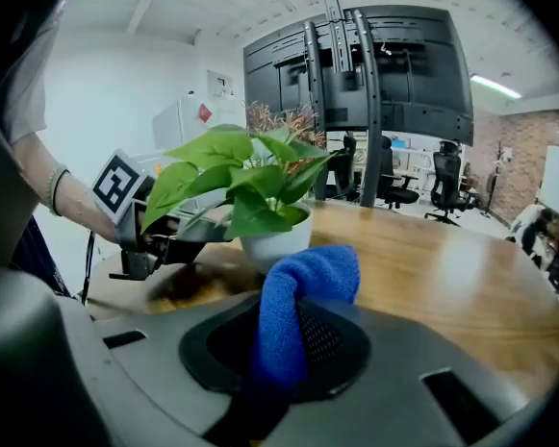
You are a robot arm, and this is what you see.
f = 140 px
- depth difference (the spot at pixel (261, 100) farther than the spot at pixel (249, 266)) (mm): 473
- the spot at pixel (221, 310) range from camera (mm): 69
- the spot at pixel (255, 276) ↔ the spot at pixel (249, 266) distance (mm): 24
